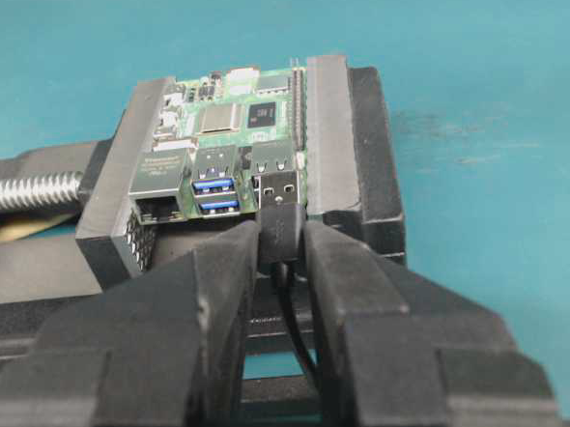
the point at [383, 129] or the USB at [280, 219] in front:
the USB at [280, 219]
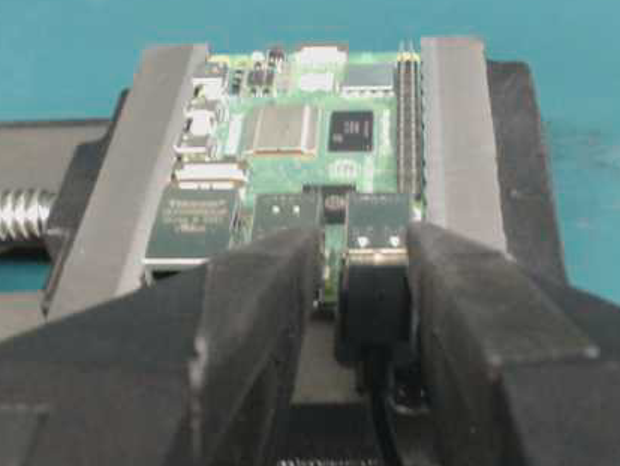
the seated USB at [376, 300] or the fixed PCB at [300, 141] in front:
the seated USB
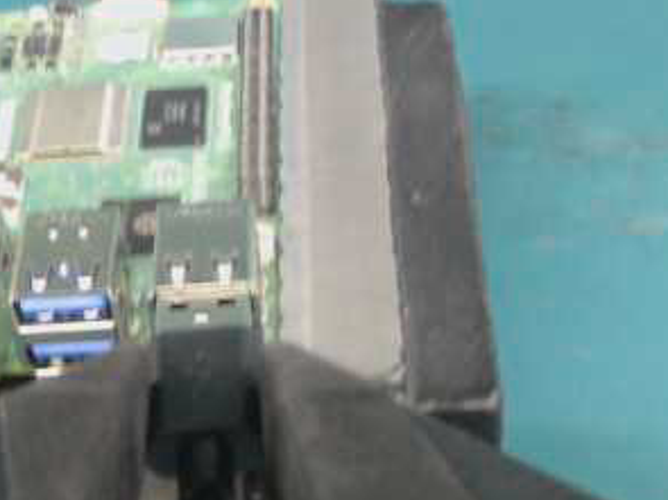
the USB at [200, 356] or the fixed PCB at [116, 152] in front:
the USB
